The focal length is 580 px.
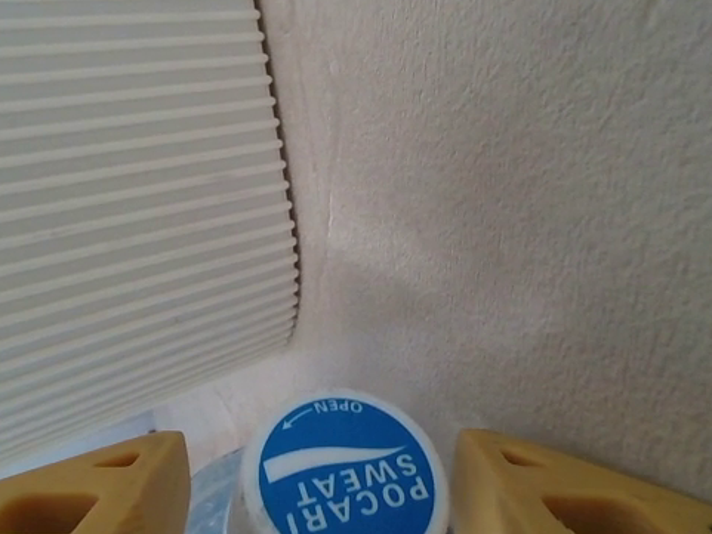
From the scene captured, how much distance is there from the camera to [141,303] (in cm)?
13.1

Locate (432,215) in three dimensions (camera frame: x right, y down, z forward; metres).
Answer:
(0.013, -0.009, 0.102)

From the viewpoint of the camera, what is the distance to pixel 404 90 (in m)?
0.100

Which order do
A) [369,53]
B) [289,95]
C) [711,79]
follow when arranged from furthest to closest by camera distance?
[289,95]
[369,53]
[711,79]

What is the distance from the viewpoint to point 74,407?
0.132m

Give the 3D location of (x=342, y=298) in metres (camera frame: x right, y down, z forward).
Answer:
(-0.003, 0.007, 0.140)

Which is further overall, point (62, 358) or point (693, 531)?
point (62, 358)

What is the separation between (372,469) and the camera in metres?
0.081

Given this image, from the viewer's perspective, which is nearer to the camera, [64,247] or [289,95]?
[64,247]

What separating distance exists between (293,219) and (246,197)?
0.055 ft

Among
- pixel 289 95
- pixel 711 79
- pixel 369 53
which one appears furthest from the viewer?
pixel 289 95

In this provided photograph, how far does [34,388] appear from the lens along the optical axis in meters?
0.123

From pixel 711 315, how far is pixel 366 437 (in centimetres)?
4.6

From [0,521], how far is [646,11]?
0.298 ft

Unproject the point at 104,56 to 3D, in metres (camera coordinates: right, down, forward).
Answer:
(-0.053, -0.044, 0.117)

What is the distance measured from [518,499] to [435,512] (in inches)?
0.53

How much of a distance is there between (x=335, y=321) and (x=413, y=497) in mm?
70

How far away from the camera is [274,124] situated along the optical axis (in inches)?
5.58

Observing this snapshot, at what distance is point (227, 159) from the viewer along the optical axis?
0.444 ft

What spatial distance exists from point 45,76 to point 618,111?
103mm

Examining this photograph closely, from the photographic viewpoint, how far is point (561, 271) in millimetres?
81

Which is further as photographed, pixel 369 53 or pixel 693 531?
pixel 369 53

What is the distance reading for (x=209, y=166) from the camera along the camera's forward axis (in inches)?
5.24
